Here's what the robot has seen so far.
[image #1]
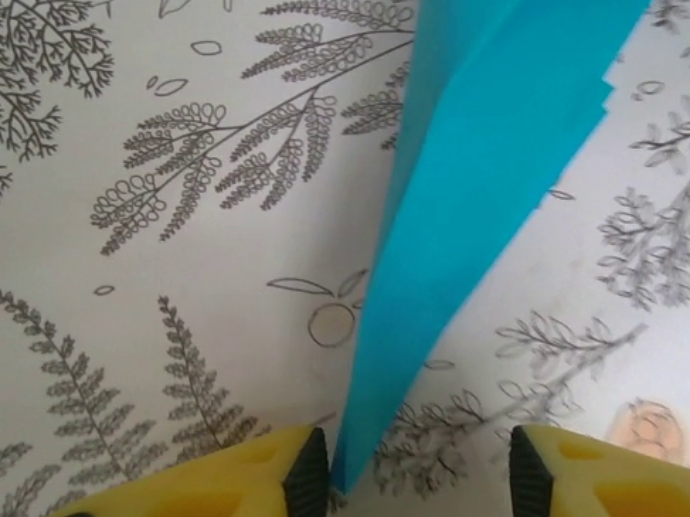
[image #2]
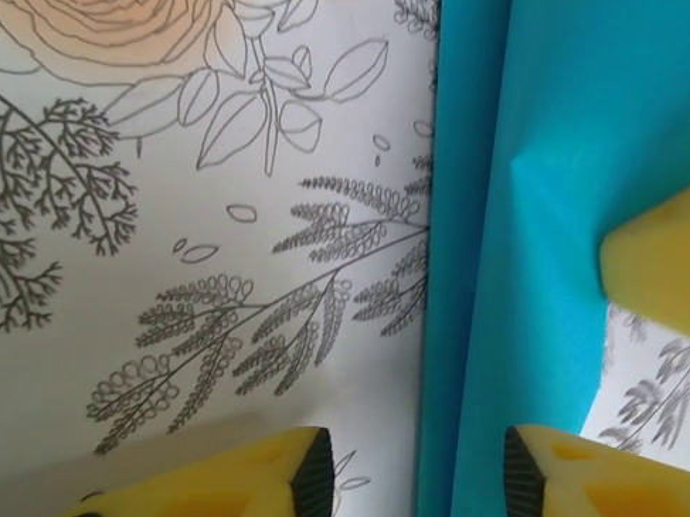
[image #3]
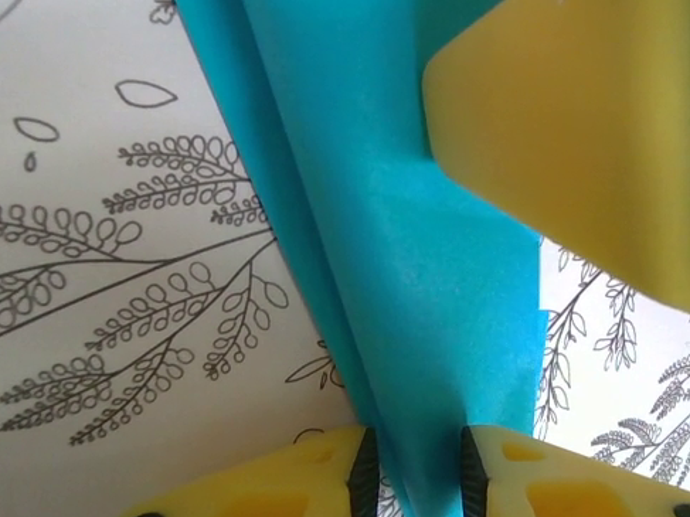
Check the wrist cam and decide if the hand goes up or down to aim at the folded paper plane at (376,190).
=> up
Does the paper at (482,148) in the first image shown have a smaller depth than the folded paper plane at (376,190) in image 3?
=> no
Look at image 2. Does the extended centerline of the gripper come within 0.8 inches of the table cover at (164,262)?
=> no
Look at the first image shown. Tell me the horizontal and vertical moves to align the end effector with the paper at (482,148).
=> right by 0.5 inches, then up by 1.6 inches
